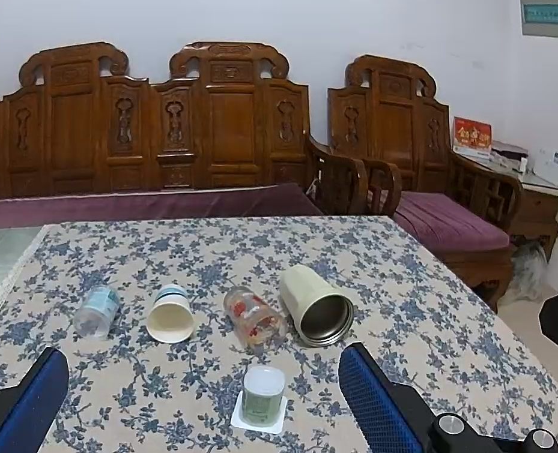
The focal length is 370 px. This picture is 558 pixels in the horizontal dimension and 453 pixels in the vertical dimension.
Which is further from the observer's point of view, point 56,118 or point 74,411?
point 56,118

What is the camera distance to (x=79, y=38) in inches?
52.08

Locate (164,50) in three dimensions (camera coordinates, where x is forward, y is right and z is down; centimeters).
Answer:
(144.6, -46.9, -78.9)

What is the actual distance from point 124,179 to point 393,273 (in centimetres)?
118.9

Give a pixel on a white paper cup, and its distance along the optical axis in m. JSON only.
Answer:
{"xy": [170, 314], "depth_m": 0.506}

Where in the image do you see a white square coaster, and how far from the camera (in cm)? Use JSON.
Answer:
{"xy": [270, 429], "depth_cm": 39.4}

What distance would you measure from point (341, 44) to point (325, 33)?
0.09 metres

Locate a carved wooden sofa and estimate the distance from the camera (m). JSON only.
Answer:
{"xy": [110, 141], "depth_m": 1.444}

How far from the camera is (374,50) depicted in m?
1.65

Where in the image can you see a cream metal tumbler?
(315, 305)

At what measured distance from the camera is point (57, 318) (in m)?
0.52

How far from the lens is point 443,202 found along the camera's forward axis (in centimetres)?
161.7

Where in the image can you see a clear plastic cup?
[98, 311]

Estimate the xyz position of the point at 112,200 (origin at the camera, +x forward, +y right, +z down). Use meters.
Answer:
(1.357, -0.657, -0.109)

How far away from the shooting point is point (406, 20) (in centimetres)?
161.7

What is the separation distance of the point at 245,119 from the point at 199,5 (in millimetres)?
573

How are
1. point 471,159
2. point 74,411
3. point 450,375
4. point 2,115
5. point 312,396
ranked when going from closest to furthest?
1. point 74,411
2. point 312,396
3. point 450,375
4. point 2,115
5. point 471,159

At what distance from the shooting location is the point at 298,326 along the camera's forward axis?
52.5cm

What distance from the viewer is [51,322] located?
0.51 m

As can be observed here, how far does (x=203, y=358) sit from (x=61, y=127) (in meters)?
1.37

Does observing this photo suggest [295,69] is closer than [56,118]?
No

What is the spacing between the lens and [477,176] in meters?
1.58
